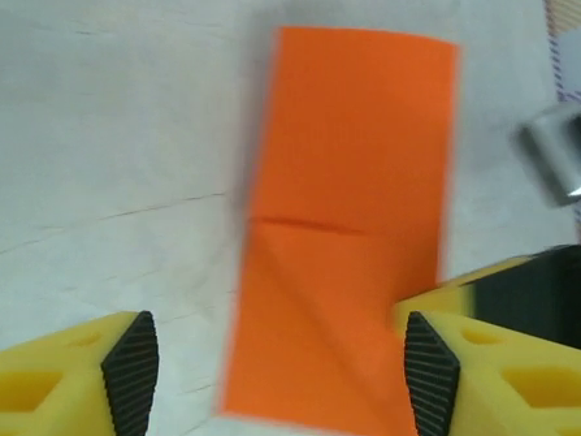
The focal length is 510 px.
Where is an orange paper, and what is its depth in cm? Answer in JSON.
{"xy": [348, 198], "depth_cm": 24.6}
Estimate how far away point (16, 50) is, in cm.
20.1
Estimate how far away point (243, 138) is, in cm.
27.4
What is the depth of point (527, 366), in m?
0.069
